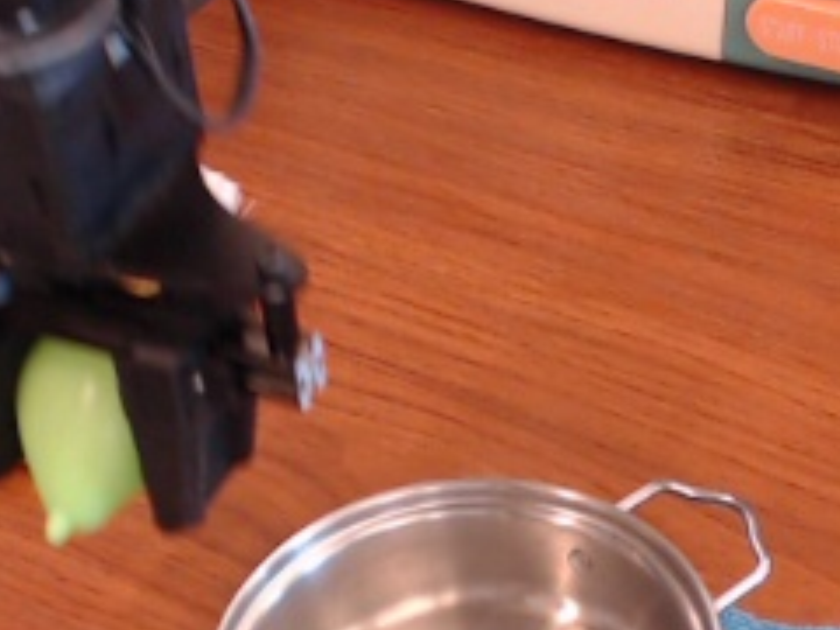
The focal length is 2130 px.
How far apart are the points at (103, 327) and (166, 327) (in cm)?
1.8
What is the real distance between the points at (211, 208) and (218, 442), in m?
0.053
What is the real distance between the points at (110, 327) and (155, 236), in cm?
2.3
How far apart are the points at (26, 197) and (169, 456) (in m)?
0.057
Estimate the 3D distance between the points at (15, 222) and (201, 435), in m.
0.051
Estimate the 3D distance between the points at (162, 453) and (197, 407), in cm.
1.6
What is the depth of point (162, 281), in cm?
38.0
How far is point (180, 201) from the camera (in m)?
0.393
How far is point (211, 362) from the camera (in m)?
0.393
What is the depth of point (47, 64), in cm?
35.0
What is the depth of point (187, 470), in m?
0.406
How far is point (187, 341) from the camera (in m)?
0.387
